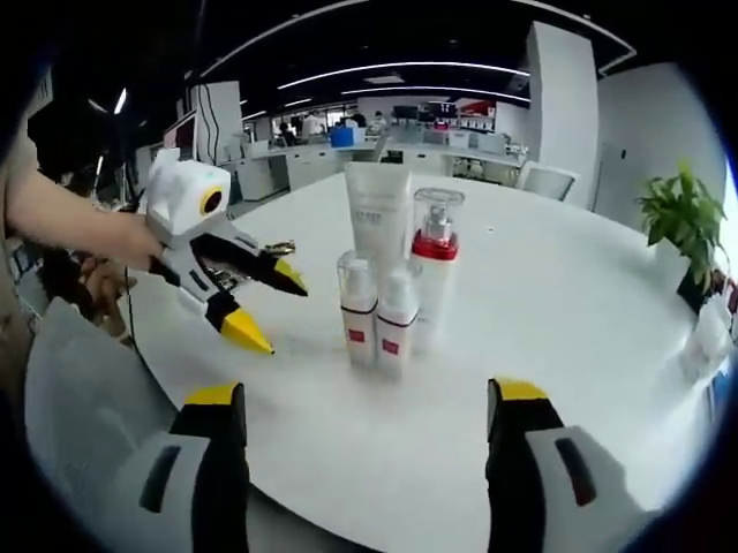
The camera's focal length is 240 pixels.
distance from the red collar seen at <436, 248> to the tall white tube seen at <379, 219> (mm) = 54
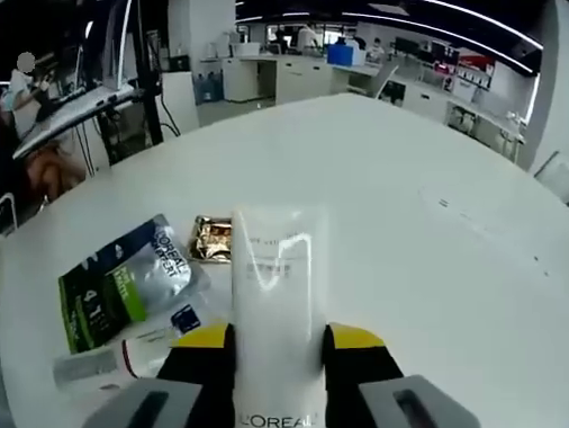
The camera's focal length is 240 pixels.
distance from the small gold packet seen at <214, 238> to the pale tube seen at <110, 364> (mm) = 157
